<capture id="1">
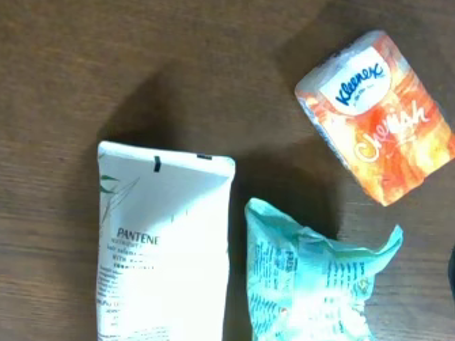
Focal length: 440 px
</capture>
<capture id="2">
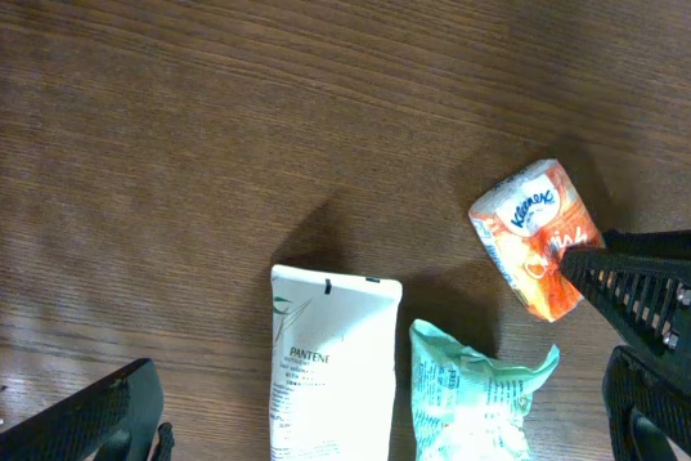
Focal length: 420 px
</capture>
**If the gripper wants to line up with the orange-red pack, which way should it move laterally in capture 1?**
right

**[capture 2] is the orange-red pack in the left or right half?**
right

